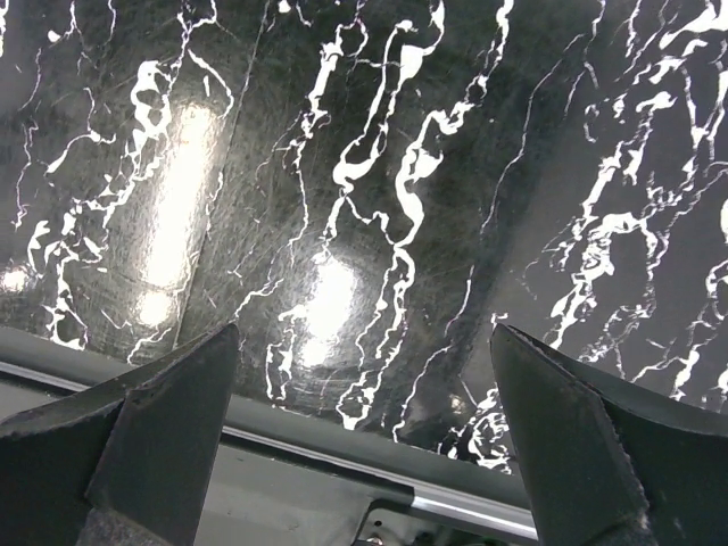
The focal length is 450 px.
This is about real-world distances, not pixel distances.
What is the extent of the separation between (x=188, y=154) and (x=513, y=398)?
24.4 centimetres

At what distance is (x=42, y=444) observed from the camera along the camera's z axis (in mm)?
61

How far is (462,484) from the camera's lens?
0.360m

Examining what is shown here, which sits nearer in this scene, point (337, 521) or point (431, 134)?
point (431, 134)

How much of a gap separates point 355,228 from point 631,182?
18.4 centimetres

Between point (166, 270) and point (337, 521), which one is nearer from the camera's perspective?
point (166, 270)

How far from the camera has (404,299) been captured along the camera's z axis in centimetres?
30.9

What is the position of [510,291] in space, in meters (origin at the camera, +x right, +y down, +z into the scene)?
(0.098, 0.010, 0.309)

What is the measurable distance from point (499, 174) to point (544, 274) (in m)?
0.077

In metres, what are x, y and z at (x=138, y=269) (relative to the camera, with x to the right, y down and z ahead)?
(-0.155, -0.006, 0.299)

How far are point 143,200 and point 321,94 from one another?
13.3cm

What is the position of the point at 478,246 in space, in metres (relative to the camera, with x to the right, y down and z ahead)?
(0.074, -0.021, 0.300)

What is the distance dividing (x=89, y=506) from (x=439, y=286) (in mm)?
256

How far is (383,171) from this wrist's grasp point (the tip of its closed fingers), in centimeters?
16.1

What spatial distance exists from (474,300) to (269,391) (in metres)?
0.163

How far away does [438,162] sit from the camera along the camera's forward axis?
0.284 meters

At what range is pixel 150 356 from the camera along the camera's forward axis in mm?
317

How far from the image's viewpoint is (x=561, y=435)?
0.321 ft

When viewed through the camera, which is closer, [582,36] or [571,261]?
[582,36]

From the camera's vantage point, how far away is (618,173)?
288mm

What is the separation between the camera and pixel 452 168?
285 millimetres

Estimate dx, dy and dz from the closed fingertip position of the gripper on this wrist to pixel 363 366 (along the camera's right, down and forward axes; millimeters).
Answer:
(-2, 45, 174)

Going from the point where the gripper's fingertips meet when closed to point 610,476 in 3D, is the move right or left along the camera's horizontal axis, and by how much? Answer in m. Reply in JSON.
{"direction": "right", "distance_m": 0.045}

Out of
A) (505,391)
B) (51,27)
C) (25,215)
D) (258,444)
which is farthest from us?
(258,444)

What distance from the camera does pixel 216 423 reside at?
0.423ft

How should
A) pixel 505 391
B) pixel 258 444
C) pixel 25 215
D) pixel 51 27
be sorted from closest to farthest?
pixel 505 391 → pixel 51 27 → pixel 25 215 → pixel 258 444

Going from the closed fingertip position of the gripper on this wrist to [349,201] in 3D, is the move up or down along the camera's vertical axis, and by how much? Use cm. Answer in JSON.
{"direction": "up", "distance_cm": 6.9}
